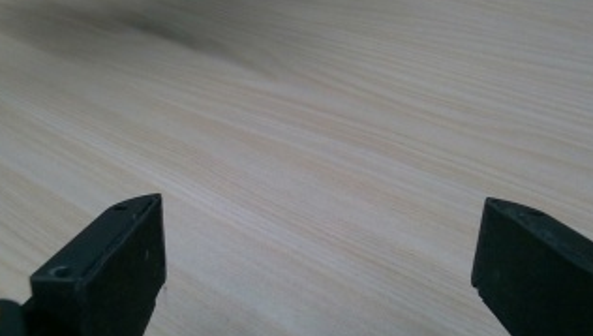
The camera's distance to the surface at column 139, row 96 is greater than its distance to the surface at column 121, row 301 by 15.8 cm.
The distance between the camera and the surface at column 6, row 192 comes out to 17.9 cm.
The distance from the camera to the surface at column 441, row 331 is 14.3 cm.
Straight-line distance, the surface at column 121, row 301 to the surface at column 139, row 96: 18.1 cm.
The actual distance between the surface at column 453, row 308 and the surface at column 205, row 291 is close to 9.1 cm.
